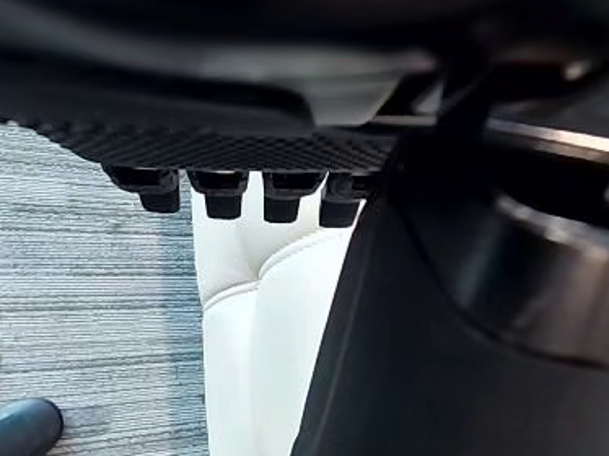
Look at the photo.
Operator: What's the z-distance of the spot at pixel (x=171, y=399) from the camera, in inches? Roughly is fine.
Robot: ~23 in
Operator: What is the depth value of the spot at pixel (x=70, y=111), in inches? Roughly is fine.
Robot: ~2 in
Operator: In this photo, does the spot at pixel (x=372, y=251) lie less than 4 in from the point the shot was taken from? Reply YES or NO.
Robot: YES
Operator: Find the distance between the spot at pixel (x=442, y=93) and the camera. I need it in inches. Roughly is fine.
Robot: ~2 in
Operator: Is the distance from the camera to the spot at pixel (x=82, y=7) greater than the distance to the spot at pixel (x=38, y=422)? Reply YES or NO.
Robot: NO
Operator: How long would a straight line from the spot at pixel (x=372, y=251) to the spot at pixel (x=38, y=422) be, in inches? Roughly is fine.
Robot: ~22 in
